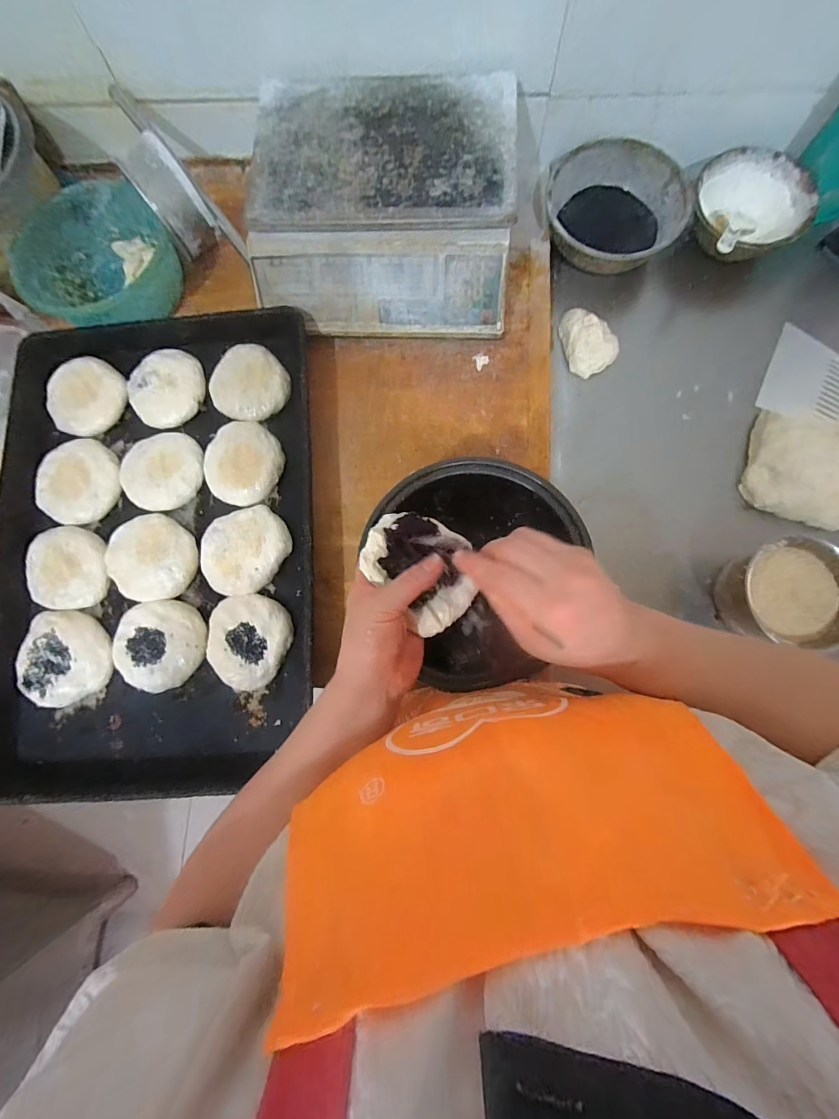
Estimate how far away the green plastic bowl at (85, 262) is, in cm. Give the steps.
Edges: (7, 255), (179, 254)
Physical size ≈ 27.3 cm
Size in the image = √((179 − 7)² + (255 − 254)²) = 172 px
Focal length ≈ 420 px
Distance from the camera = focal length × physical size ÷ size in the image = 420 × 27.3 ÷ 172 = 66.7 cm
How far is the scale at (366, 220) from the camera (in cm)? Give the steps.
Edges: (246, 205), (516, 205)
Physical size ≈ 38.1 cm
Size in the image = 516 − 246 = 270 px
Distance from the camera = focal length × physical size ÷ size in the image = 420 × 38.1 ÷ 270 = 59.3 cm
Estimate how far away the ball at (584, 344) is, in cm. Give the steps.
Edges: (584, 309), (584, 380)
Physical size ≈ 10.7 cm
Size in the image = 380 − 309 = 71 px
Distance from the camera = focal length × physical size ÷ size in the image = 420 × 10.7 ÷ 71 = 63.3 cm
